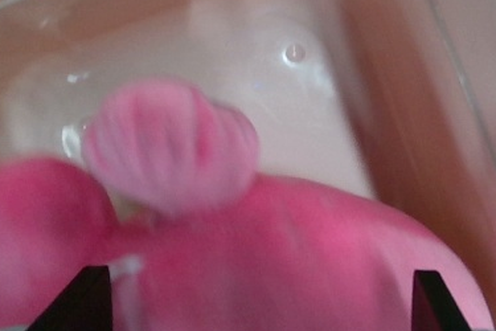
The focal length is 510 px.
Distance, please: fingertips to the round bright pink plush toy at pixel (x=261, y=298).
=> roughly 0.2 inches
